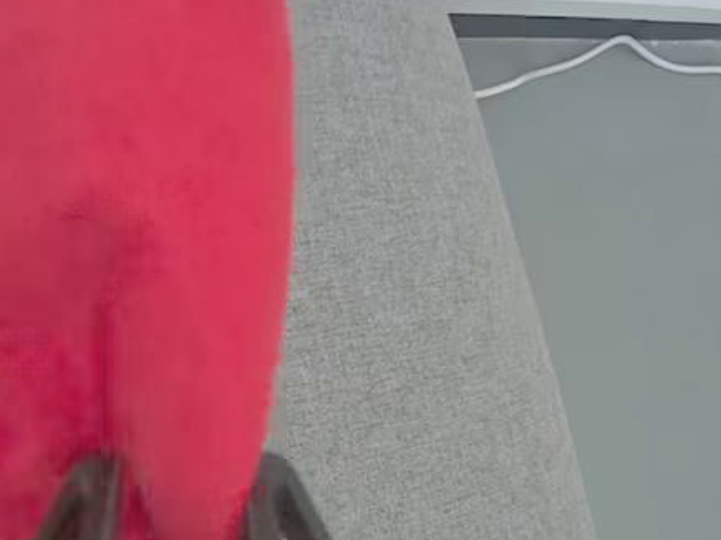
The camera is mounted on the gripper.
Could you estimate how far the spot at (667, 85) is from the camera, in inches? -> About 35 in.
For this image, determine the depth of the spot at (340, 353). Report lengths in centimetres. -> About 24 cm.
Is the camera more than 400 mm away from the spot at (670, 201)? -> Yes.
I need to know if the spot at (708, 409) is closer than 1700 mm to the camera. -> Yes.
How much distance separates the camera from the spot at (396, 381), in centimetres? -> About 25 cm.
